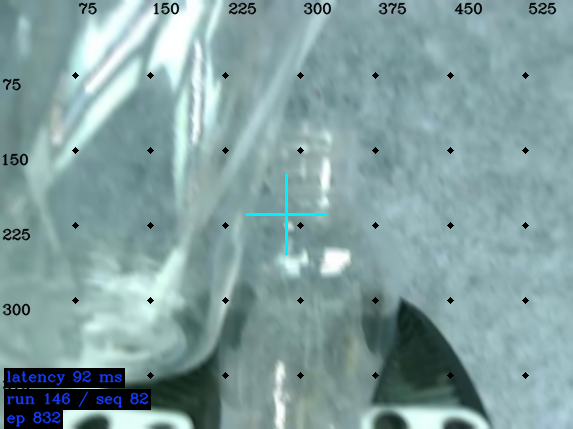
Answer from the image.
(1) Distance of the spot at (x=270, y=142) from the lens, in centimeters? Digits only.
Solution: 11.2
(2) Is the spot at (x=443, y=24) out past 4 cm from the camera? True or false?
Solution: true
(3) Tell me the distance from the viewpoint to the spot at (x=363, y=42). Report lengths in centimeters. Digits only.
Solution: 10.1
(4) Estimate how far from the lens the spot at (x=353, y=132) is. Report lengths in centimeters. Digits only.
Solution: 10.8
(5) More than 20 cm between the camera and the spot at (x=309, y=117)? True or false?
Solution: false
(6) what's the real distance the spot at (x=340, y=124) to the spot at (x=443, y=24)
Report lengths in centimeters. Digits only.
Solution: 3.5
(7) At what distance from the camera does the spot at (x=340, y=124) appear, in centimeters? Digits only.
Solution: 10.7
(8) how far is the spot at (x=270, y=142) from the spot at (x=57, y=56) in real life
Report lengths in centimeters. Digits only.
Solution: 5.6
